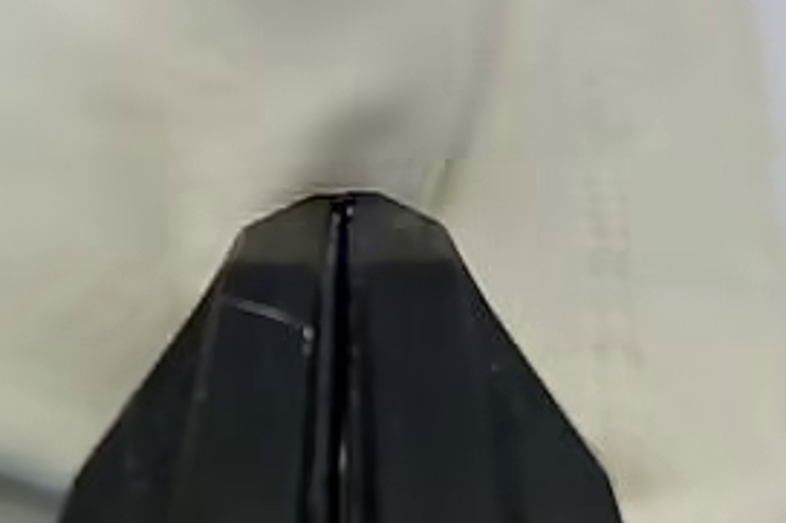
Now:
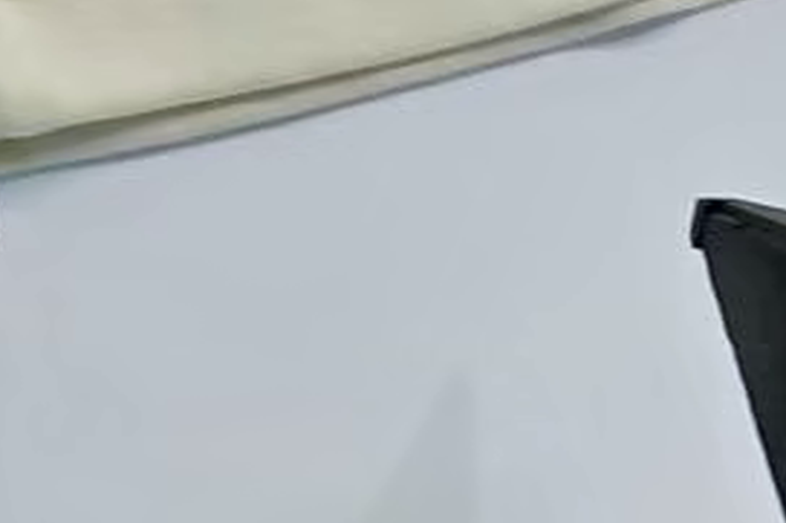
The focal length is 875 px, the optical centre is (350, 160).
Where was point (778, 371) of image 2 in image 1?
on the gripper
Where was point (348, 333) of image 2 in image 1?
out of view
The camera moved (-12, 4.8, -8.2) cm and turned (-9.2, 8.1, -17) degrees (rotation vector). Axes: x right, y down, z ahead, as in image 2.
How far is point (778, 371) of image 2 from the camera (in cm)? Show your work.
Same point in image 1: it moves with the camera, so can't triangulate
Depth ≈ 8.4 cm
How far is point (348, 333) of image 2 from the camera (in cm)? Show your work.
Same point in image 1: out of view, so can't triangulate
Depth ≈ 13.3 cm
